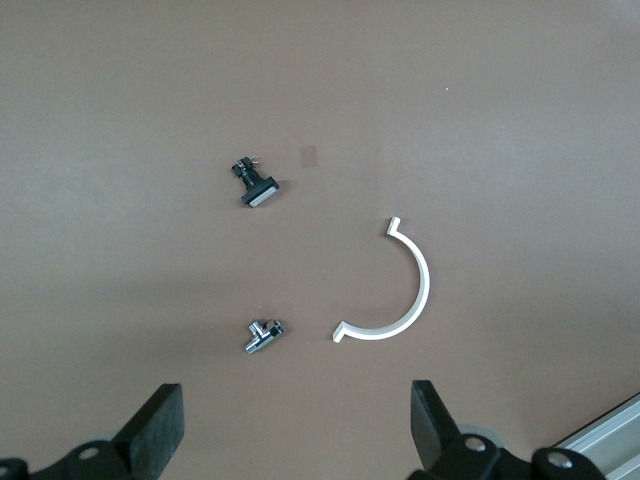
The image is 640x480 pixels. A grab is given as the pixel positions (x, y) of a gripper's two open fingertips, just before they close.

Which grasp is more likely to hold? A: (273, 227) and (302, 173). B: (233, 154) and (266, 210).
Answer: B

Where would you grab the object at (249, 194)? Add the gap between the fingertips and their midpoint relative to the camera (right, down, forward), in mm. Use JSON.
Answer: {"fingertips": [[239, 212], [263, 156]], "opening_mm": 85, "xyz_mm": [-99, -83, 536]}

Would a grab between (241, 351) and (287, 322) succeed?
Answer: Yes

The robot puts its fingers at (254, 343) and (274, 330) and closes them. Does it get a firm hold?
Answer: No

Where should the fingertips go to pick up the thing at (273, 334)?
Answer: [[250, 316], [271, 347]]

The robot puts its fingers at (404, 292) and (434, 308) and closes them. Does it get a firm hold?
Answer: Yes

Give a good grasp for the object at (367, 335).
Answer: [[407, 300], [427, 309]]

